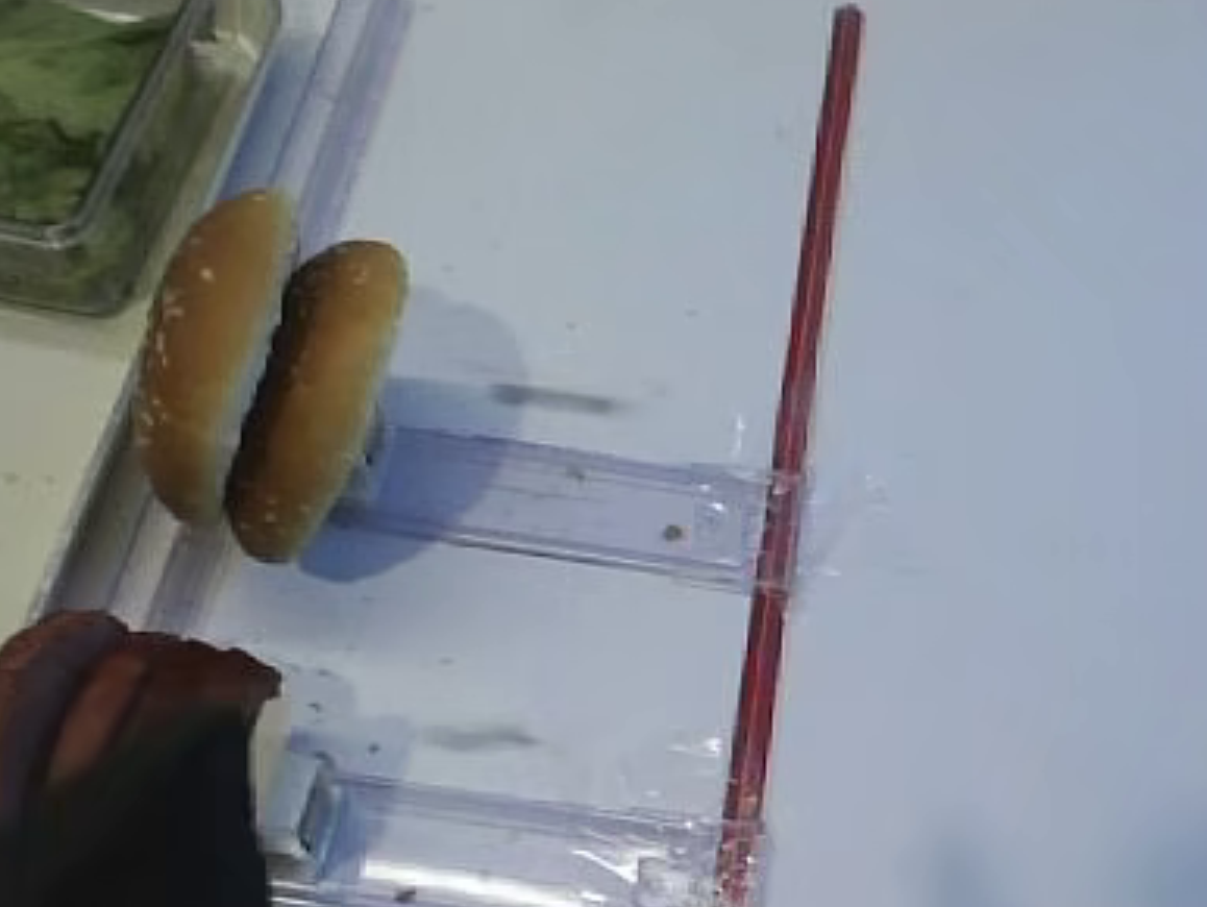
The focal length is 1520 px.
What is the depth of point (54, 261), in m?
0.456
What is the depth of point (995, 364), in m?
0.506
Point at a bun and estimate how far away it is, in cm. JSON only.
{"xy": [345, 295], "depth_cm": 39.8}
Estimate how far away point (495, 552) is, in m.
0.454
